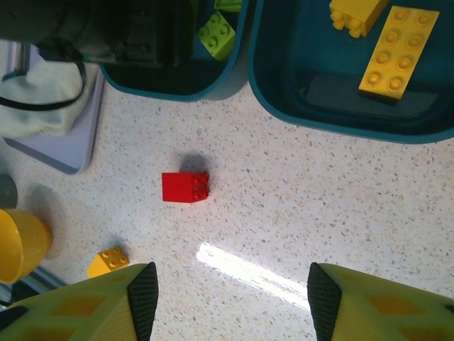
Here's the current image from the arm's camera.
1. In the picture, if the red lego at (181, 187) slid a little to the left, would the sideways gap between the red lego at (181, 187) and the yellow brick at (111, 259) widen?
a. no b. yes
a
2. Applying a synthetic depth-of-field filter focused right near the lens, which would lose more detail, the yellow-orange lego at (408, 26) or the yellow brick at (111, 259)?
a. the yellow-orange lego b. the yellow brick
b
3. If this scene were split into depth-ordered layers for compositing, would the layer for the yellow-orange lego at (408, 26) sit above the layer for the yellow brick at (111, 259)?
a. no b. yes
b
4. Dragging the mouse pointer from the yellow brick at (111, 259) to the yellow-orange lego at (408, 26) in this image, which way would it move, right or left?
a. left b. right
b
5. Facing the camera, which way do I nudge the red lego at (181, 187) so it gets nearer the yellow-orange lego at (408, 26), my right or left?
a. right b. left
b
